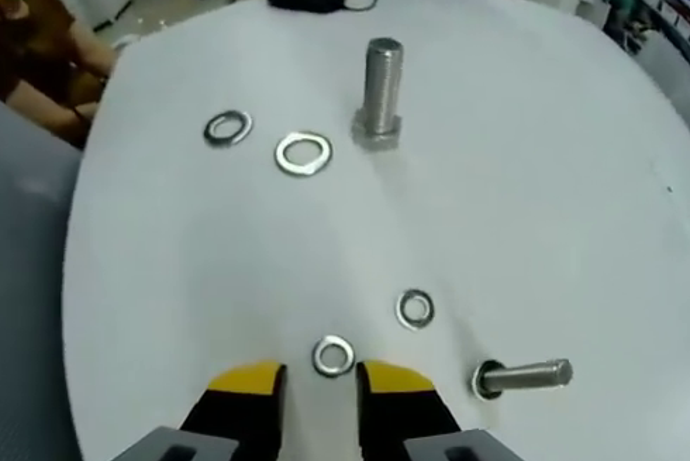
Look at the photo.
Prompt: gripper aperture needed for the small washer at <335, 355> (cm)?
Response: 1.9 centimeters.

Prompt: i need the depth for the small bolt at <524, 377>
(1) 16.1 centimeters (2) 7.7 centimeters (3) 33.6 centimeters
Response: 2

Prompt: I'm wondering how far the small washer at <335, 355> is from the small bolt at <524, 377>.
(1) 8.2 centimeters (2) 3.9 centimeters
Response: 1

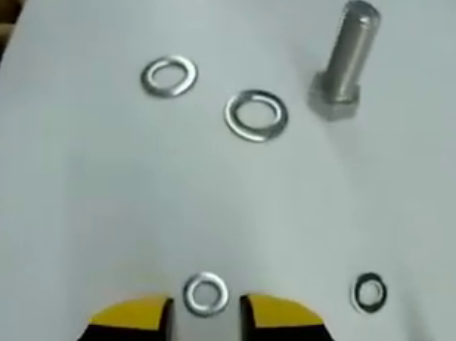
Prompt: i need the depth for the small washer at <208, 294>
(1) 22.2 centimeters (2) 12.6 centimeters (3) 7.2 centimeters (4) 39.1 centimeters
Response: 2

Prompt: I'm wondering how far the large steel bolt at <346, 61> is from the small washer at <208, 294>.
(1) 12.9 centimeters (2) 20.9 centimeters
Response: 1

